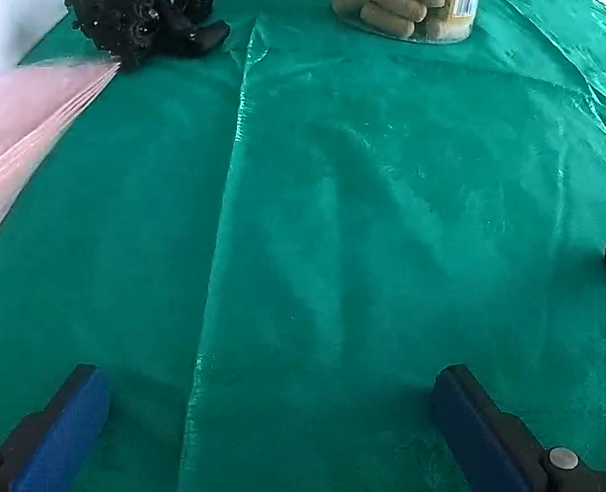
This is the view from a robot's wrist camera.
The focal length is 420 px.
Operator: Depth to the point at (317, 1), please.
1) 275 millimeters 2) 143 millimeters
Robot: 1) 275 millimeters
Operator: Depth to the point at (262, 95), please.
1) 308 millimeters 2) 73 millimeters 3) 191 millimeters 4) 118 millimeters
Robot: 3) 191 millimeters
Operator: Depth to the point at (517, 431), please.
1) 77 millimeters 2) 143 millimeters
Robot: 1) 77 millimeters
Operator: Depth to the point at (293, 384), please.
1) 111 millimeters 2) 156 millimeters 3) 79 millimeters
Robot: 1) 111 millimeters
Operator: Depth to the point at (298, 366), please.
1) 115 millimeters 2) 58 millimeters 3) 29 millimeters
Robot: 1) 115 millimeters
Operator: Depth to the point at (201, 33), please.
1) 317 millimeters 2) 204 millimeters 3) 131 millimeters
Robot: 2) 204 millimeters
